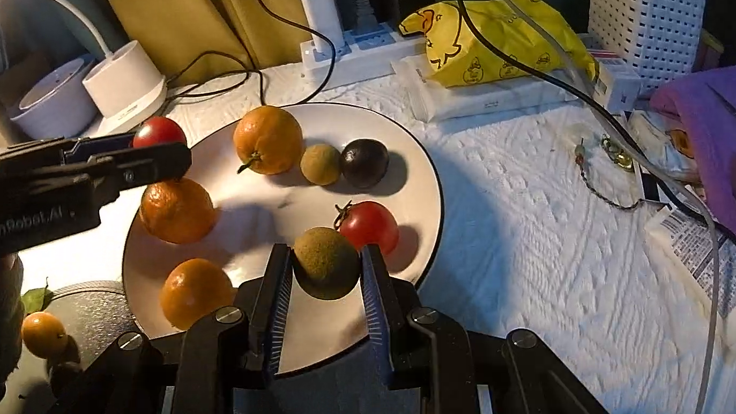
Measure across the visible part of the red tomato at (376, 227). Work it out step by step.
Physical span ~ 2.8 cm
Edge pixels: (337, 220), (398, 232)
Apparent span = sqrt((398 - 337)**2 + (232 - 220)**2) = 62 px
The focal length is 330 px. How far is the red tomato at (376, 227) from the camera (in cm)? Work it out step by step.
Distance = focal length * physical span / apparent span = 330 * 2.8 / 62 = 14.9 cm
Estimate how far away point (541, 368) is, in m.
0.05
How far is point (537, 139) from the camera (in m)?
0.19
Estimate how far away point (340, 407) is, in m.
0.11
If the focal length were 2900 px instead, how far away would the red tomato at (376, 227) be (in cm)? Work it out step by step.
Distance = focal length * physical span / apparent span = 2900 * 2.8 / 62 = 131.0 cm
